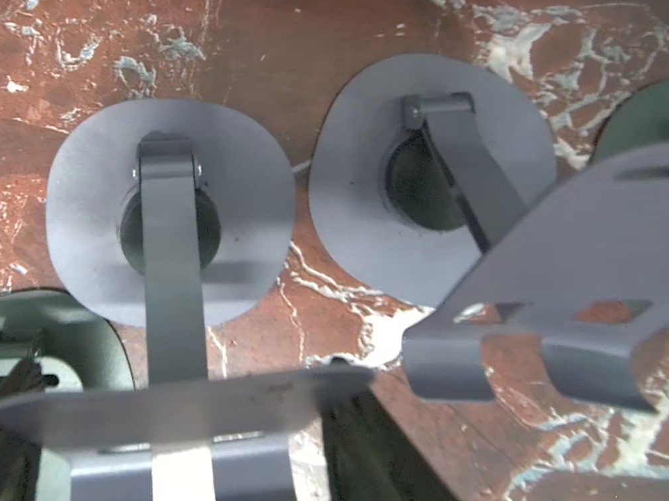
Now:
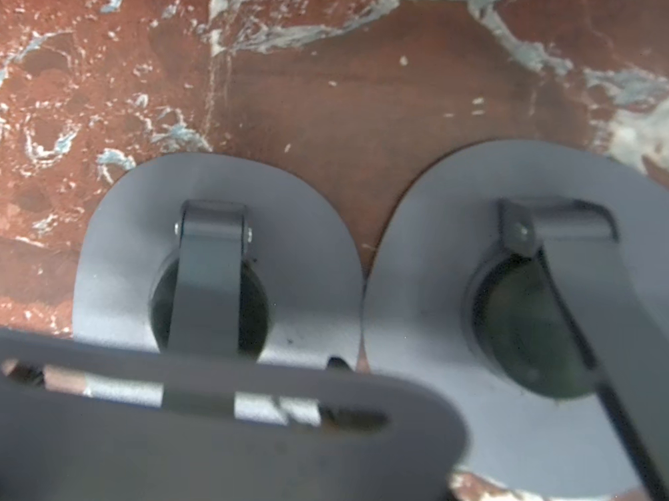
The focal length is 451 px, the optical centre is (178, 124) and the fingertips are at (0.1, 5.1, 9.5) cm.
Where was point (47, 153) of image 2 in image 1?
[74, 59]
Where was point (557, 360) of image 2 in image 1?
[440, 203]
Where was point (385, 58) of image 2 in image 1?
out of view
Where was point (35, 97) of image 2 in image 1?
[65, 15]
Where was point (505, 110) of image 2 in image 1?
[418, 33]
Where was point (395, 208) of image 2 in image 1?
[333, 102]
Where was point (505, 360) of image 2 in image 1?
[407, 208]
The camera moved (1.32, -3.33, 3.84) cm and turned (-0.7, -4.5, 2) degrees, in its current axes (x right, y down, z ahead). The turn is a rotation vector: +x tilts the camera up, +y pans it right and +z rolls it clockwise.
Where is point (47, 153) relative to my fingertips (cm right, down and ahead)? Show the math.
Match in image 1: (74, 59)
Lens distortion: small, but non-square pixels can throw off triangulation
Depth ≈ 14.1 cm
Right of the camera = (x − centre x) × depth ÷ focal length = (47 − 178) × 14.1 ÷ 451 = -4.1 cm
Down from the camera = (y − centre y) × depth ÷ focal length = (153 − 124) × 14.1 ÷ 451 = 0.9 cm
Offset = (right, down, depth) − fingertips = (-4.1, 0.9, 14.1) − (0.1, 5.1, 9.5) = (-4.2, -4.2, 4.6) cm
Between the fingers? no
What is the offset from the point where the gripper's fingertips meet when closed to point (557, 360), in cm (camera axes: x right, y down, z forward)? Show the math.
Match in image 1: (440, 203)
Lens distortion: small
With the camera's turn undone = (440, 203) rotated by (0.7, 4.5, -2) degrees = (492, 191)
Shift in y = 191 − 360 = -169 px
Pixels from centre = 191 − 124 = 67 px
Depth = (focal length × move down − pixels from centre × move ahead) ÷ shift = (451 × (-3.33) − 67 × 3.84) ÷ (-169) = (-1501.83 − 257.28) ÷ (-169) = -1759.11 ÷ (-169) = 10.4 cm
Right of the camera ≈ 8.8 cm
Down from the camera ≈ 5.1 cm
Offset = (right, down, depth) − fingertips = (8.8, 5.1, 10.4) − (0.1, 5.1, 9.5) = (8.7, 0.0, 0.9) cm
Between the fingers? no
